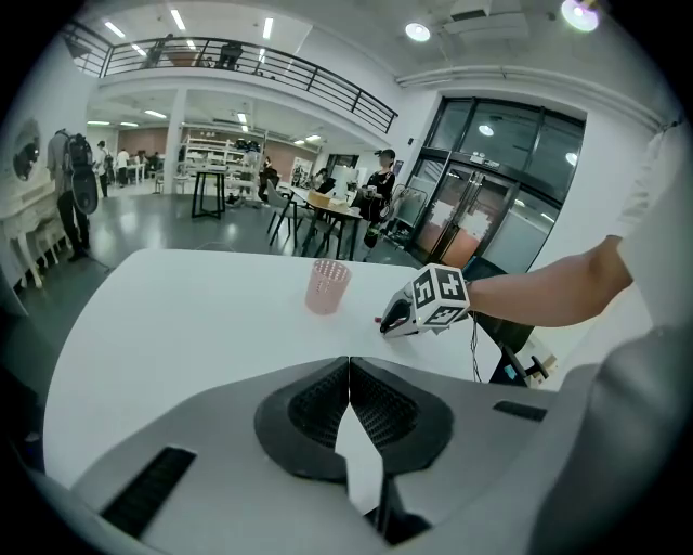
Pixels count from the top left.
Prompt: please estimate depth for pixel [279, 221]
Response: About 1902 millimetres from the camera.

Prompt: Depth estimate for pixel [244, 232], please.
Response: About 2118 millimetres from the camera.

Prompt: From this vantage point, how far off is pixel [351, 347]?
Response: Pixel [351, 347] sits about 322 millimetres away.

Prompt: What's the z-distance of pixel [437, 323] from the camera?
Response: I'd estimate 245 millimetres.

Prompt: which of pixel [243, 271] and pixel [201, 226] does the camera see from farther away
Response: Pixel [201, 226] is further.

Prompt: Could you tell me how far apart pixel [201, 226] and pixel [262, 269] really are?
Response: Looks like 2421 millimetres.

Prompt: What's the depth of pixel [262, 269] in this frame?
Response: Its depth is about 428 millimetres.

